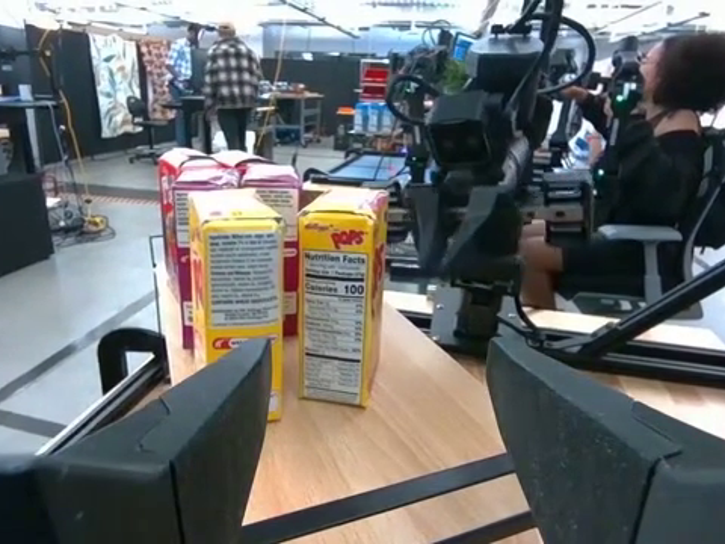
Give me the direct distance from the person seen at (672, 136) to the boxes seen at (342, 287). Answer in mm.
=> 1875 millimetres.
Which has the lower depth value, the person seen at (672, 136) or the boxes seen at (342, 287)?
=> The boxes.
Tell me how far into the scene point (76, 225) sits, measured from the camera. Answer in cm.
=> 355.0 centimetres.
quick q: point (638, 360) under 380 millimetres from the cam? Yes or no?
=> No.
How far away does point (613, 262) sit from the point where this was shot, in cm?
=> 179.4 centimetres.
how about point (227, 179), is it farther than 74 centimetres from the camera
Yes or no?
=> No.
